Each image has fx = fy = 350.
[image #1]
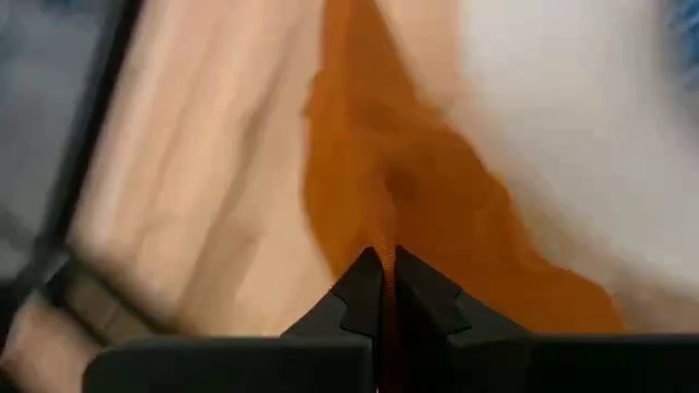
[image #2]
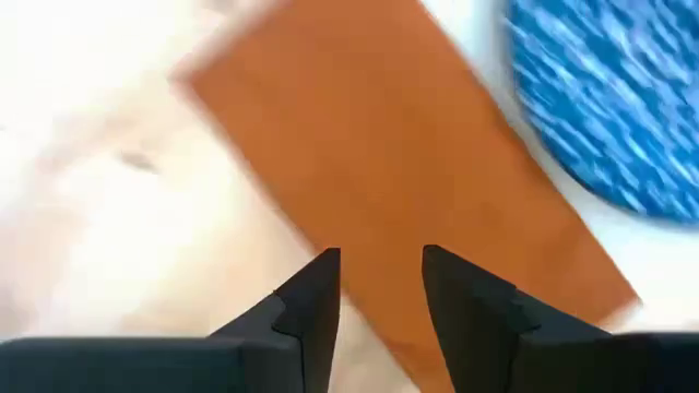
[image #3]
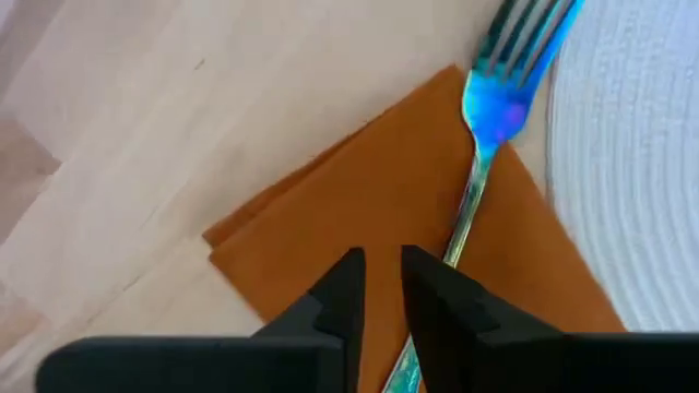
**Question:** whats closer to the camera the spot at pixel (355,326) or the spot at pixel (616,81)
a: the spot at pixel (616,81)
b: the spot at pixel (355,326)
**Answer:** b

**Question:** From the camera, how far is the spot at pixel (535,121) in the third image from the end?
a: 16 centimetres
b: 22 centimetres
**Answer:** b

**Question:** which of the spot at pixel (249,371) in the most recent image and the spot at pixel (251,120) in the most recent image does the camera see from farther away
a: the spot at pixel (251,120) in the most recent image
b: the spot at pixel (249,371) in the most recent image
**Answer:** a

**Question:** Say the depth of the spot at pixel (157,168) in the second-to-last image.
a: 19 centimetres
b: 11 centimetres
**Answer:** a

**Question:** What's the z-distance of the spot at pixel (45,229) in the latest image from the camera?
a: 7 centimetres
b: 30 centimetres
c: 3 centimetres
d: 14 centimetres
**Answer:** d

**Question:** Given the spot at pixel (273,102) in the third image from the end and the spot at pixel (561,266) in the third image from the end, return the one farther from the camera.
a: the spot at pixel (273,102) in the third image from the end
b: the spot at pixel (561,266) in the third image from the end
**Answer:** a

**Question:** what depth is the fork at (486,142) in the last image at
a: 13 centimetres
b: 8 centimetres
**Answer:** a

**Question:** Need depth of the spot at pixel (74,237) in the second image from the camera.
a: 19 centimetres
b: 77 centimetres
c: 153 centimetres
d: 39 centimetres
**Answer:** a

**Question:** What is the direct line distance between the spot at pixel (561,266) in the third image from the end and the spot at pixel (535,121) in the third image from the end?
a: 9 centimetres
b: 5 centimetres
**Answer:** a

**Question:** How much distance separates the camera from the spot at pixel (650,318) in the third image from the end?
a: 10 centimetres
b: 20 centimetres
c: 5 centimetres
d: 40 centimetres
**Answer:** b

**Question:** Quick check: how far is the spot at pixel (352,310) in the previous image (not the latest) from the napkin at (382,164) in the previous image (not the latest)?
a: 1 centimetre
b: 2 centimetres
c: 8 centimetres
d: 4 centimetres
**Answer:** c

